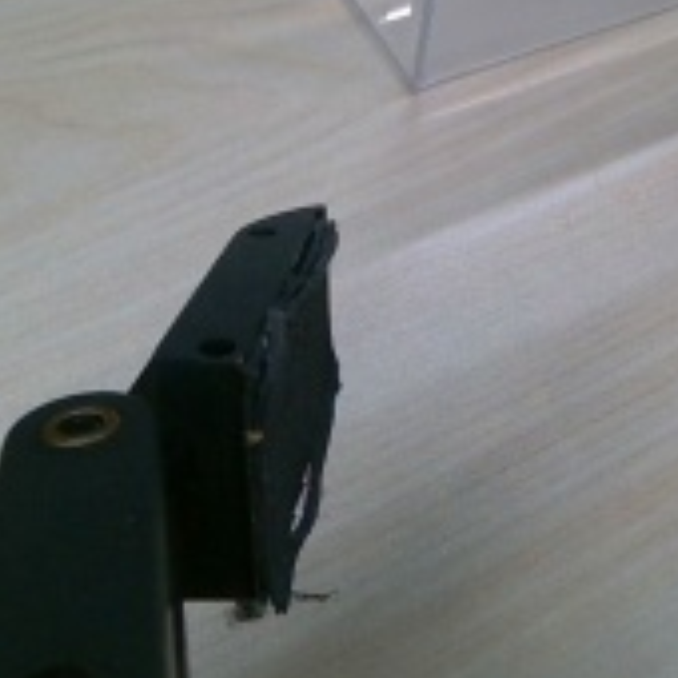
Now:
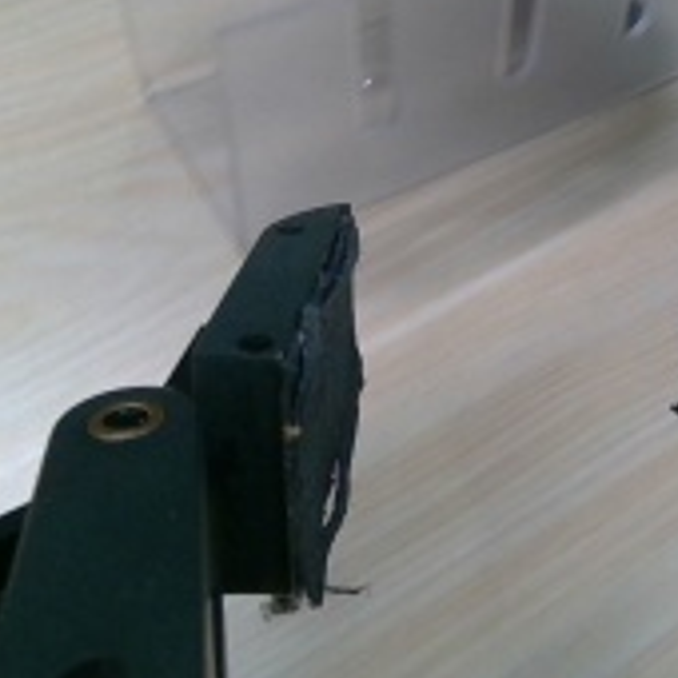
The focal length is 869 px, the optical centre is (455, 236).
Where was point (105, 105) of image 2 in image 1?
out of view
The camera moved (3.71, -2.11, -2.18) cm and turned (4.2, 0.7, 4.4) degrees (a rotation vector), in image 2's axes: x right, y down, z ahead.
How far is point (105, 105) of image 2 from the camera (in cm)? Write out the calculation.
In image 1: out of view, so can't triangulate
Estimated depth: about 23.6 cm
